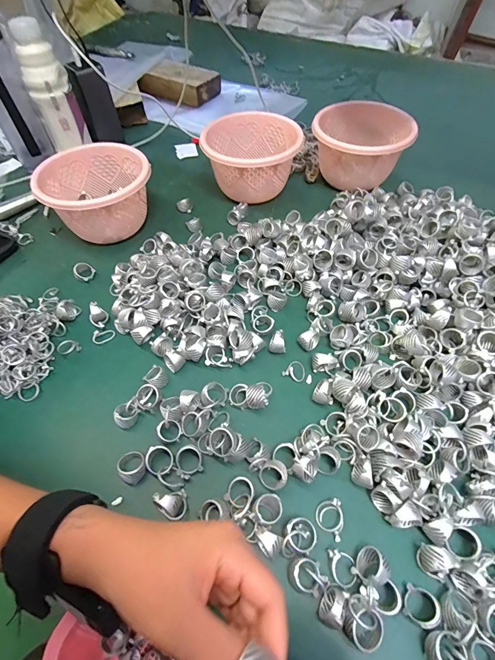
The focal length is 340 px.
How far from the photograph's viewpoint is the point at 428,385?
339 millimetres

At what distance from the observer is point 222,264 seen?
0.46 metres

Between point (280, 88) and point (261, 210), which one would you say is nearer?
point (261, 210)

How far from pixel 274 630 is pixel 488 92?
1.06m

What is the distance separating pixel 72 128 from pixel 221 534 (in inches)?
27.51

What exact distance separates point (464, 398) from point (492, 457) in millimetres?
59

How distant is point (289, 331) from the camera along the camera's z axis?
0.40 metres

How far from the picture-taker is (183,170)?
2.083ft

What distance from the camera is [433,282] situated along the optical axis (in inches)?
16.00

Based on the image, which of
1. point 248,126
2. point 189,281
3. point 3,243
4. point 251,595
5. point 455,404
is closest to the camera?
point 251,595

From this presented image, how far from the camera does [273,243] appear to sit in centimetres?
47.5

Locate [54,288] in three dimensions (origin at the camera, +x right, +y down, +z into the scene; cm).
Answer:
(-24.8, -5.3, 43.8)

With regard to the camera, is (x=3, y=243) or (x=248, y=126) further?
(x=248, y=126)

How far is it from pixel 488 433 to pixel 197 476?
262 mm

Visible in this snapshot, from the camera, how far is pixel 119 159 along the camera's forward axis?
512mm

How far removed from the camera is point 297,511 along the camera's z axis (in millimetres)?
288

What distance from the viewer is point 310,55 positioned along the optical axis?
92.5cm

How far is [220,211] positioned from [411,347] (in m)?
0.35

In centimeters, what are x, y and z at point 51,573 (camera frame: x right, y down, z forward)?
(-10.1, 12.6, 17.7)

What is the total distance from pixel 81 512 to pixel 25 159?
0.68 meters

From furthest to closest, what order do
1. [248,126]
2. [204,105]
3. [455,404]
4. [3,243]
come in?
[204,105] → [248,126] → [3,243] → [455,404]

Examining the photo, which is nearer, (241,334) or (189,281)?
(241,334)

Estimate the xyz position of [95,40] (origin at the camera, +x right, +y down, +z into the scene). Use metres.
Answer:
(-0.470, -0.896, 1.056)
